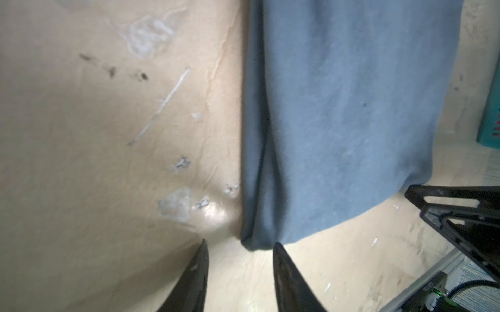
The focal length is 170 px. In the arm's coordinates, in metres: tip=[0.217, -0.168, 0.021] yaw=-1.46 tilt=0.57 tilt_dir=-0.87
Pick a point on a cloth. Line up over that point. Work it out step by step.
Cloth: at (349, 64)
Where the gripper would land: (230, 239)
Gap right in the picture ≈ 0.063 m
Gap up in the picture ≈ 0.095 m
Picture right, in the arm's axes = (cos(yaw), sin(yaw)) = (cos(-1.46), sin(-1.46)) = (0.111, -0.994)
Picture up, in the arm's axes = (-sin(yaw), cos(yaw)) = (0.994, 0.111)
Move = gap right · picture right + gap up · picture up = 0.063 · (0.111, -0.994) + 0.095 · (0.994, 0.111) = (0.101, -0.052) m
Target = tip + move = (0.217, -0.168) + (0.101, -0.052) = (0.318, -0.220) m
Distance to move = √(0.101² + (-0.052)²) = 0.114 m
Lined up to begin with (within 0.02 m)? 0.114 ≥ 0.02, so no
